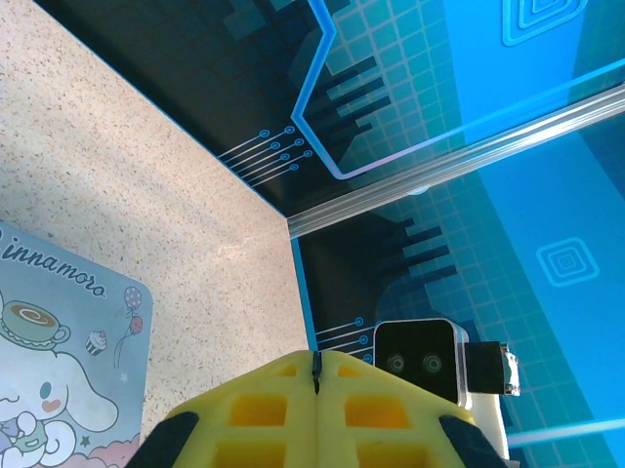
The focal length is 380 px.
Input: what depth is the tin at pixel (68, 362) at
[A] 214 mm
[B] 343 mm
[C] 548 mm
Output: [A]
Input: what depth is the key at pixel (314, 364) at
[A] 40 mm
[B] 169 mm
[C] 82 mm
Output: [C]
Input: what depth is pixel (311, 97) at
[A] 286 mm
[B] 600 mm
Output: [B]
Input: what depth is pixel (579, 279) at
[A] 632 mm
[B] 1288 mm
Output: [A]
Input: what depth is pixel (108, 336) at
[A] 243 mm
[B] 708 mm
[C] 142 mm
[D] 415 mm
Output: [A]
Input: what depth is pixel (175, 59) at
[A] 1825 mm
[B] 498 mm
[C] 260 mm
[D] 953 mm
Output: [B]
